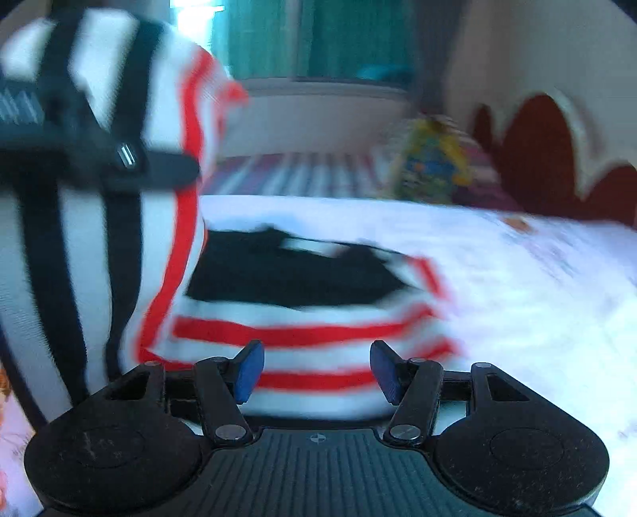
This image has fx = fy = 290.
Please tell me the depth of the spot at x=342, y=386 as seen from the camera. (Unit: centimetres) 17.2 cm
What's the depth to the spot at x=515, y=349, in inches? 7.5 in
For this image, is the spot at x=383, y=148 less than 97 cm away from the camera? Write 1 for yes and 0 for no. 0
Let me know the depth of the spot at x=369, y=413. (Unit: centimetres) 15.6 cm
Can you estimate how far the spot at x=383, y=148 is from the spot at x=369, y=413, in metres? 1.483 m
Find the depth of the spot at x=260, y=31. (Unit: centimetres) 132.6 cm
